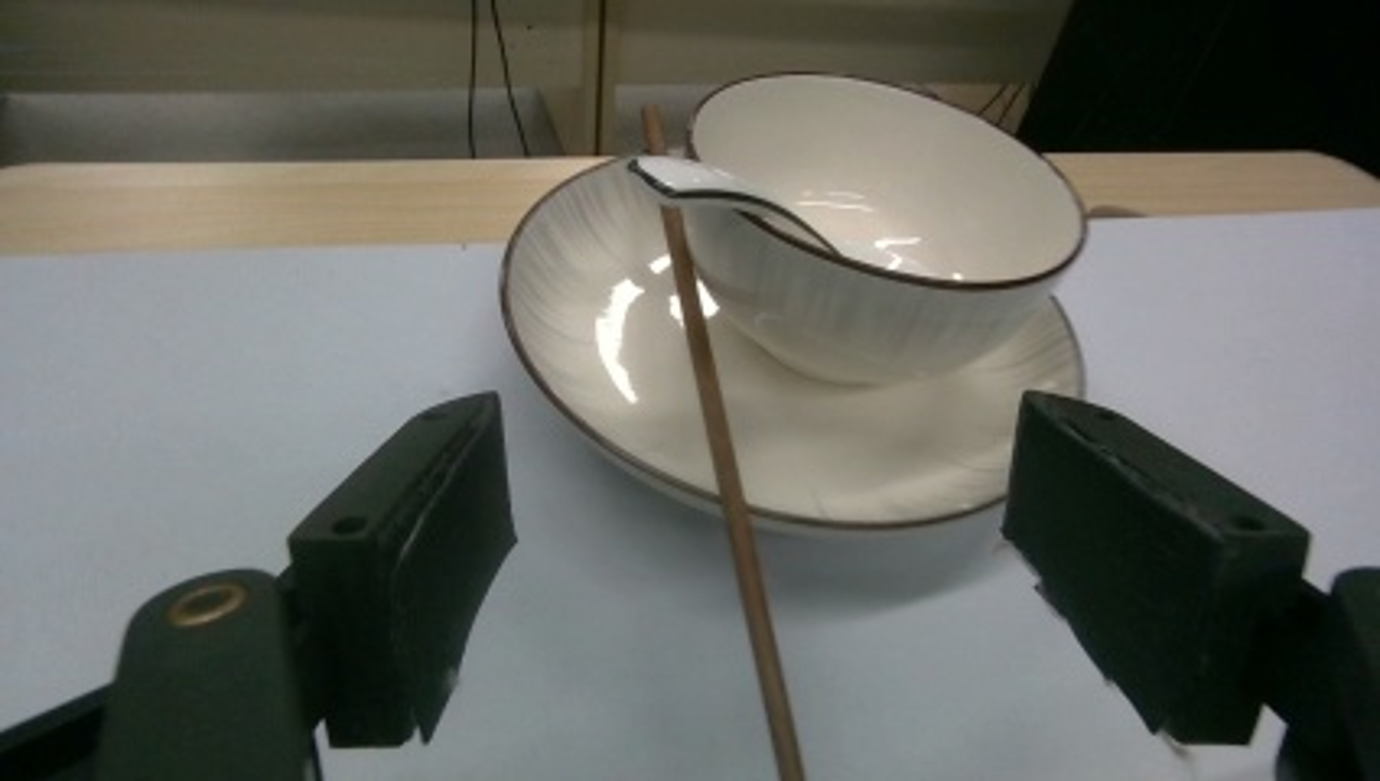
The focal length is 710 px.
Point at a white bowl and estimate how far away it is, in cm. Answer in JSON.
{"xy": [945, 209], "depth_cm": 23.4}
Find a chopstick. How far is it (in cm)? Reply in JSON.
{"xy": [743, 577], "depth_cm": 15.3}
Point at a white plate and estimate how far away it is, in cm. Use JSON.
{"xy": [864, 460], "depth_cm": 21.1}
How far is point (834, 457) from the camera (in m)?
0.210
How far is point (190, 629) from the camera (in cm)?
5.8
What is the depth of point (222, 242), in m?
0.286
